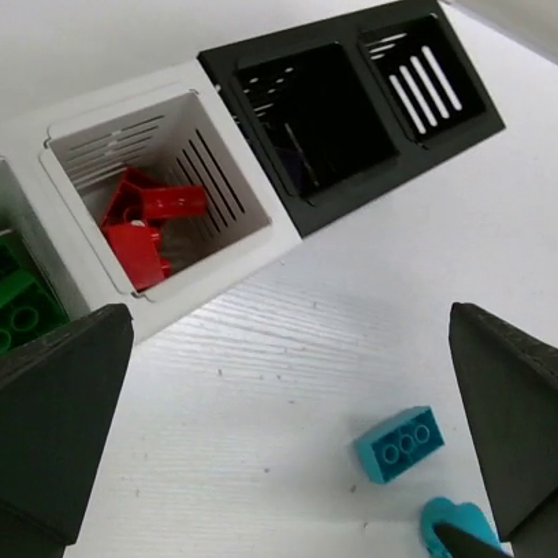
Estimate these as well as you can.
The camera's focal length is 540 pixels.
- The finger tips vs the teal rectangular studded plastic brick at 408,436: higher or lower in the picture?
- higher
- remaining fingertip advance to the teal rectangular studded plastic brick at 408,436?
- 6.4 cm
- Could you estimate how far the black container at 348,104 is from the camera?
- 32.5 cm
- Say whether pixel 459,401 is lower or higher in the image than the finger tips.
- lower
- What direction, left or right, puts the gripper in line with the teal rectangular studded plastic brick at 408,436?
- right
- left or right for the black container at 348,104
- right
